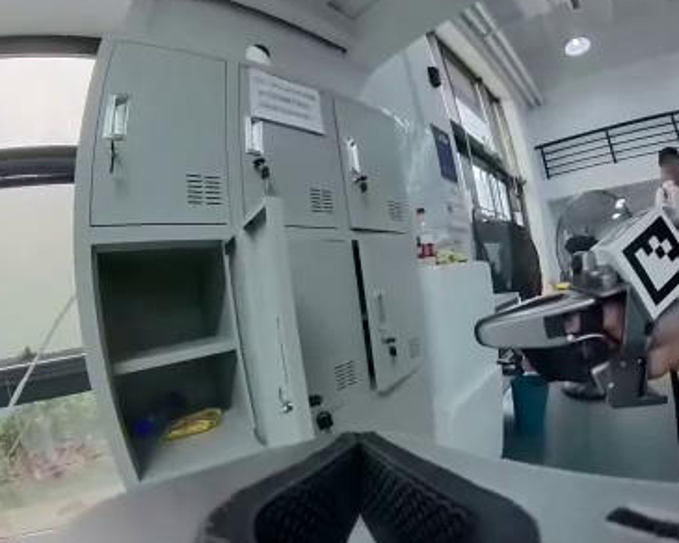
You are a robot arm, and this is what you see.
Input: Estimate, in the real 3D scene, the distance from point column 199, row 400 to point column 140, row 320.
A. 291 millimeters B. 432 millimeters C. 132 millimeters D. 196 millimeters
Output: A
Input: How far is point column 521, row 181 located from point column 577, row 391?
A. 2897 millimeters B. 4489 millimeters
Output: B
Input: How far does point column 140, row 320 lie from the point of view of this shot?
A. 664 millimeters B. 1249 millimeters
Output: A
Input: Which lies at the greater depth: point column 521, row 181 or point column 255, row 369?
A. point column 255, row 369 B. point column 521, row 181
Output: B
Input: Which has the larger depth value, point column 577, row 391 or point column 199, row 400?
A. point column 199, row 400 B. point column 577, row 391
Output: B
